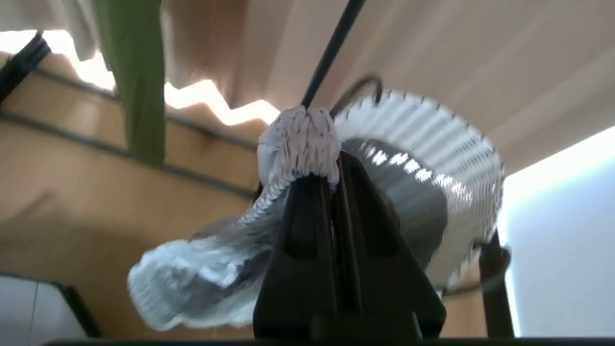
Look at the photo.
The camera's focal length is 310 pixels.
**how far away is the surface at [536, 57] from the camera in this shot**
About 72.1 centimetres

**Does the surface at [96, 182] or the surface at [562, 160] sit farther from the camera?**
The surface at [562, 160]

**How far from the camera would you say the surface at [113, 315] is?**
About 67.3 centimetres

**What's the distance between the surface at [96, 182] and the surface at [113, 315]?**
About 31.4 centimetres

